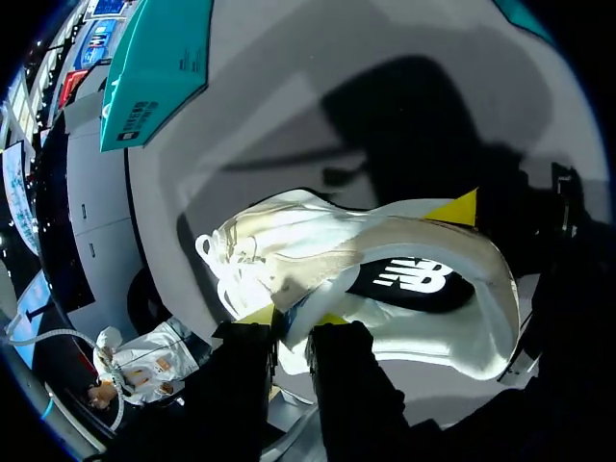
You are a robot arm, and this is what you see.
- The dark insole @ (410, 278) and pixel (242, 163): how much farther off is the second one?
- around 10.4 cm
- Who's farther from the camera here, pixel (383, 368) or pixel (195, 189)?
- pixel (195, 189)
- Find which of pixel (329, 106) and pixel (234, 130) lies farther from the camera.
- pixel (234, 130)
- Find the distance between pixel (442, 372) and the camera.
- around 16.3 cm
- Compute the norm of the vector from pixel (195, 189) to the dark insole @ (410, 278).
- around 32.3 cm
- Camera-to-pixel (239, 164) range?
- around 23.5 cm
